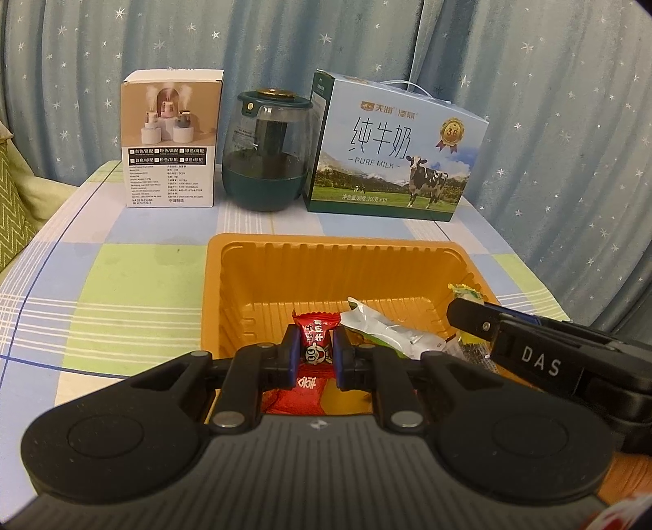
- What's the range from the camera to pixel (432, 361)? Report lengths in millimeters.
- 89mm
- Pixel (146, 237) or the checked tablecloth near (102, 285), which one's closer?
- the checked tablecloth near (102, 285)
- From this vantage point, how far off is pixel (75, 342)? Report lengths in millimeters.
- 208mm
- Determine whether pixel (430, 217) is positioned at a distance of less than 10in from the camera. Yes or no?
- no
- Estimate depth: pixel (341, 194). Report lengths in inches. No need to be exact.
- 18in
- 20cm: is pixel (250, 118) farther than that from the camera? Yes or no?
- yes
